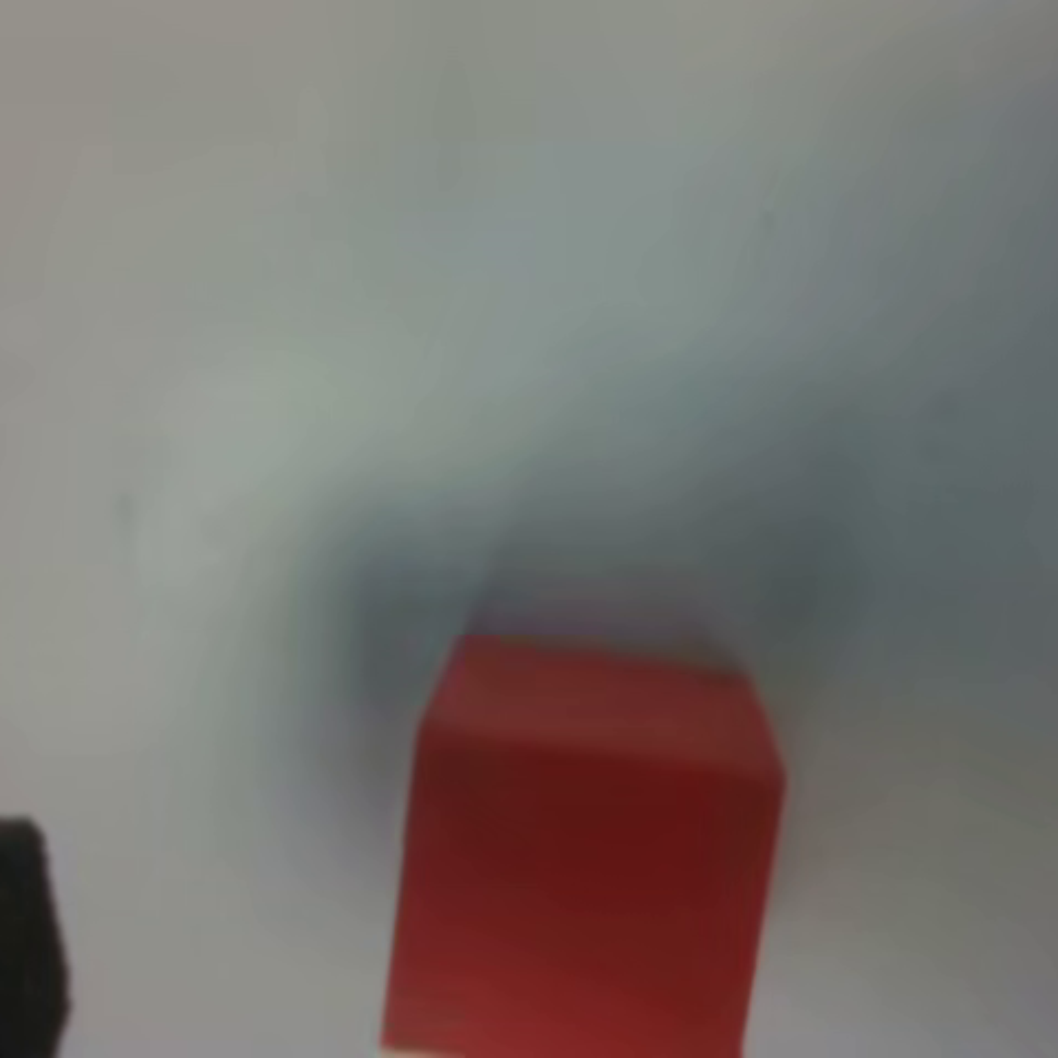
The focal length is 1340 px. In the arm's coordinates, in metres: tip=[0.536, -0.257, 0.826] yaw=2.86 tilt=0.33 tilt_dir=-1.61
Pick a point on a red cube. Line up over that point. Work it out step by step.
Red cube: at (585, 849)
Spot straight below the gripper: (574, 788)
Gap right in the image ≈ 0.001 m
Gap up in the image ≈ -0.007 m
Image right, in the arm's axes = (cos(yaw), sin(yaw)) = (cos(2.86), sin(2.86)) = (-0.961, 0.278)
Image up, in the arm's axes = (-sin(yaw), cos(yaw)) = (-0.278, -0.961)
Move = gap right × image right + gap up × image up = 0.001 × (-0.961, 0.278) + (-0.007) × (-0.278, -0.961) = (0.001, 0.007) m
New position = tip + move = (0.536, -0.257) + (0.001, 0.007) = (0.537, -0.250) m
Length of the move = √(0.001² + 0.007²) = 0.007 m
Already lined up (within 0.02 m)? 0.007 < 0.02, so yes
